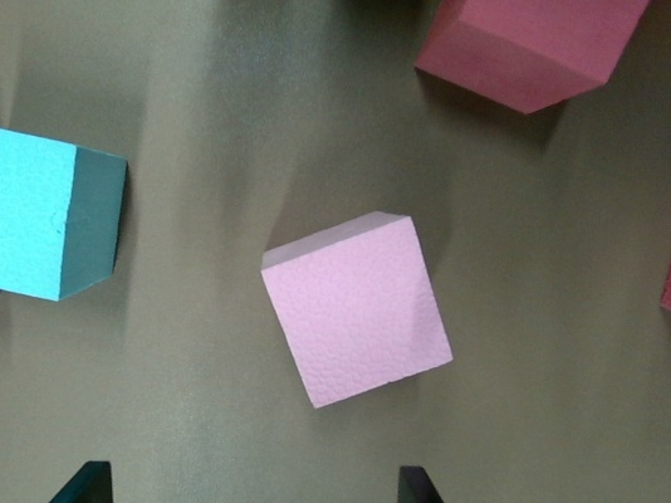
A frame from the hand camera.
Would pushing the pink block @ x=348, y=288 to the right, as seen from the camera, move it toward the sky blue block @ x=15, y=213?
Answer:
No
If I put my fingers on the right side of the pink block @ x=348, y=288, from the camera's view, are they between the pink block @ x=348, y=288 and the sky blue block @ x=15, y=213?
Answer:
No
